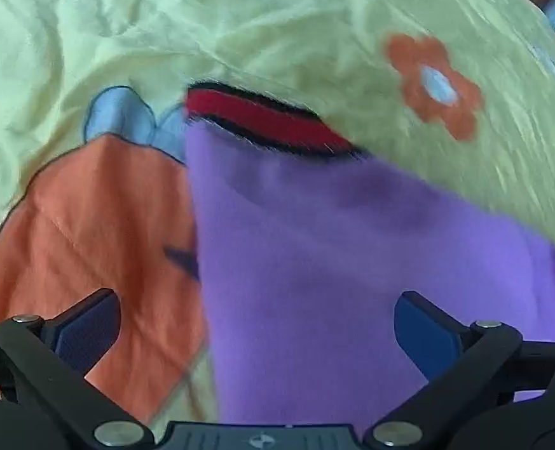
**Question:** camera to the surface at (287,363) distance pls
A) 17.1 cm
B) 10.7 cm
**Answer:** A)

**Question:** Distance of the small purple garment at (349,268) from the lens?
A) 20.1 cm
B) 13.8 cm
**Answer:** A)

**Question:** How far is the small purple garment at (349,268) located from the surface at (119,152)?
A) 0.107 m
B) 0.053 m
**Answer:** A)

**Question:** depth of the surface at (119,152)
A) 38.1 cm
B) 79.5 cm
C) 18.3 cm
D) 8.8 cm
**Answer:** C)

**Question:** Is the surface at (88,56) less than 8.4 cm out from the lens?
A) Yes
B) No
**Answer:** B)

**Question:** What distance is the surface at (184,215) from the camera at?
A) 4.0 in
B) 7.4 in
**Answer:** B)

